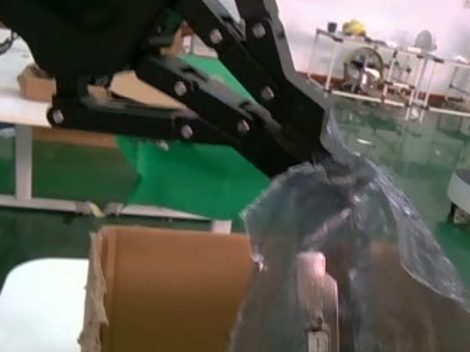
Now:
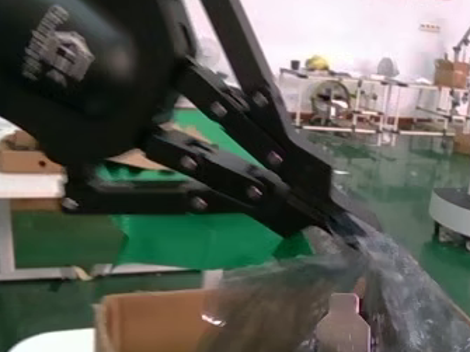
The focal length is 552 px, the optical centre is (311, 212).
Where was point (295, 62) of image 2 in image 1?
[332, 24]
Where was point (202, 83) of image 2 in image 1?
[203, 8]
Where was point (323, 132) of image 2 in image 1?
[351, 99]
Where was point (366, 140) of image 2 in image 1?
[394, 113]
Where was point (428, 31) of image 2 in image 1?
out of view
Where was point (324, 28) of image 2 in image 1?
out of view
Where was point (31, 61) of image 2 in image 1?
out of view
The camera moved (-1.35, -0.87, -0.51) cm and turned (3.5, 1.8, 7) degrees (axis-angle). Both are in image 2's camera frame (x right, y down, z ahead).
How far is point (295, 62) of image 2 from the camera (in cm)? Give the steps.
Same point in image 1: (332, 24)
Lens distortion: small
Corrected for the turn = (332, 24) rotated by (-3.5, -1.8, -7) degrees = (294, 61)
Parallax in x = 294 − 295 = -1 px, too small to triangulate
Depth by eye ≈ 633.0 cm
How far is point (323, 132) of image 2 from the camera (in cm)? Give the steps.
Same point in image 1: (351, 99)
Lens distortion: small
Corrected for the turn = (351, 99) rotated by (-3.5, -1.8, -7) degrees = (321, 131)
Parallax in x = 321 − 323 = -2 px, too small to triangulate
Depth by eye ≈ 620.0 cm
